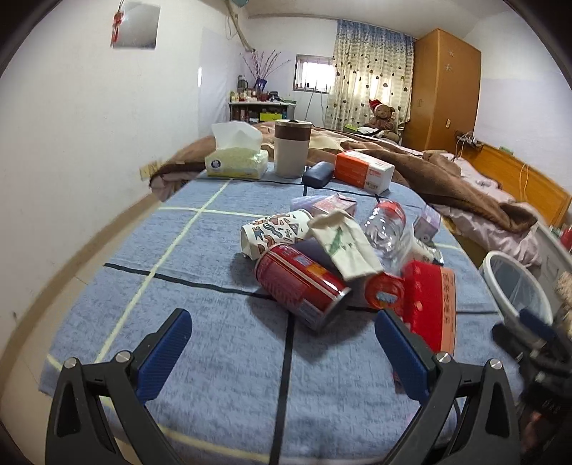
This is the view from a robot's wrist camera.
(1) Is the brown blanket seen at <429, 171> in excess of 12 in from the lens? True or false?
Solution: true
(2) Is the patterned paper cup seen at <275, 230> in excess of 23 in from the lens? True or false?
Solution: false
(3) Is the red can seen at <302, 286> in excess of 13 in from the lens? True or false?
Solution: false
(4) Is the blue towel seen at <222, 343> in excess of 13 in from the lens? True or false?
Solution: false
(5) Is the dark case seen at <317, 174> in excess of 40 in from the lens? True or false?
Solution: false
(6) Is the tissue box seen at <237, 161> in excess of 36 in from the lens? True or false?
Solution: false
